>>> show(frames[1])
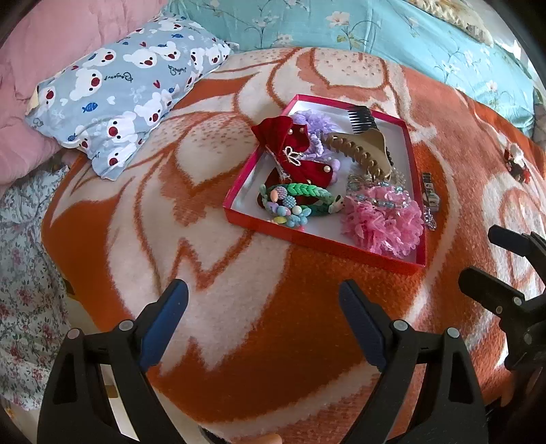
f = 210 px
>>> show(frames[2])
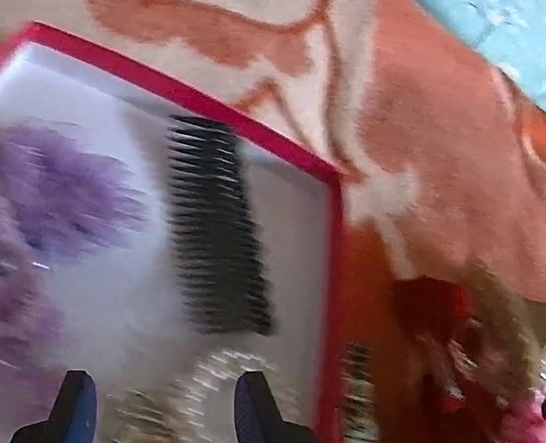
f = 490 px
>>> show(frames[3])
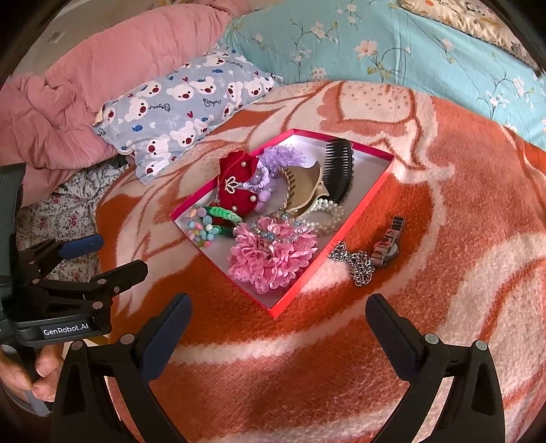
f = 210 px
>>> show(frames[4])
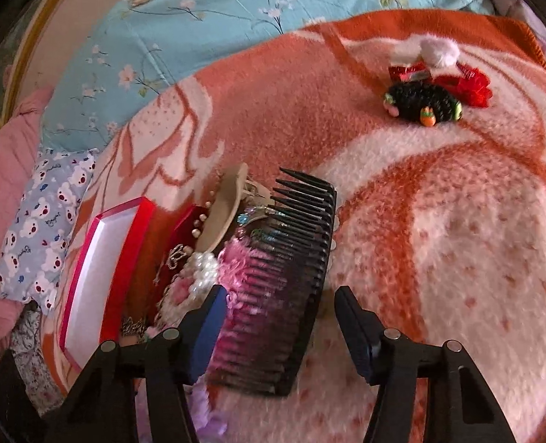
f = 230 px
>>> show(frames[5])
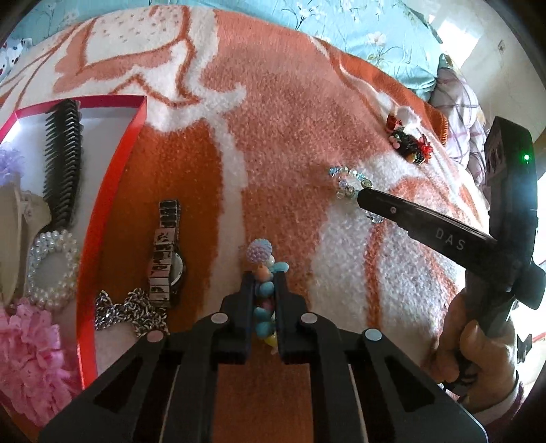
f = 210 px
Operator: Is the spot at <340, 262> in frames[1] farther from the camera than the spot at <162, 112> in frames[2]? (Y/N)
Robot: N.
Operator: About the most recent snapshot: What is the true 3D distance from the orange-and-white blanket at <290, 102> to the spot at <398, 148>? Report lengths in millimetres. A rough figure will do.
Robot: 169 millimetres.
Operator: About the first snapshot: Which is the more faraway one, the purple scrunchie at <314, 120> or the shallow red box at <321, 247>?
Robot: The purple scrunchie.
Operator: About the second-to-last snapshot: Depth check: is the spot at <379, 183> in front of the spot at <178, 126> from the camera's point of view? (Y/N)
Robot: Y.
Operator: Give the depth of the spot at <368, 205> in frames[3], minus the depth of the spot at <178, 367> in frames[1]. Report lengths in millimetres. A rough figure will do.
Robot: 97 millimetres.
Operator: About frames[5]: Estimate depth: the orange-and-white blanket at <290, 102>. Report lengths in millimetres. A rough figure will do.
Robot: 237 millimetres.
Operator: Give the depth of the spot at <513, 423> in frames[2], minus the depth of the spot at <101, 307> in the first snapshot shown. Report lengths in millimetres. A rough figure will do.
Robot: 67 millimetres.
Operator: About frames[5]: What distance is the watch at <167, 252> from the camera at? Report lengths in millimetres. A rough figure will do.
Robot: 132 millimetres.
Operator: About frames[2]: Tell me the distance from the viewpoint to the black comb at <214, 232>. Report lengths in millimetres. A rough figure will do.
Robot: 245 millimetres.
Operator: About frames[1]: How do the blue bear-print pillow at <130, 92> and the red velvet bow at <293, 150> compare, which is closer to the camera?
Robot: The red velvet bow.
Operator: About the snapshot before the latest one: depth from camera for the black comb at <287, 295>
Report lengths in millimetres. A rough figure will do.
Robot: 117 millimetres.
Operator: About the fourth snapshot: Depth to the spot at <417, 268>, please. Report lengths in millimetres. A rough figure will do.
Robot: 106 millimetres.
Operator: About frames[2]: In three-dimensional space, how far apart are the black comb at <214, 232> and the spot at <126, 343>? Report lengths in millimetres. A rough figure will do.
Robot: 76 millimetres.
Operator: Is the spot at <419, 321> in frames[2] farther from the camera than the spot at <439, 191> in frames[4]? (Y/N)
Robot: Y.
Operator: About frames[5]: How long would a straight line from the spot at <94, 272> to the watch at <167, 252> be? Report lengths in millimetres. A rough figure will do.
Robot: 54 millimetres.
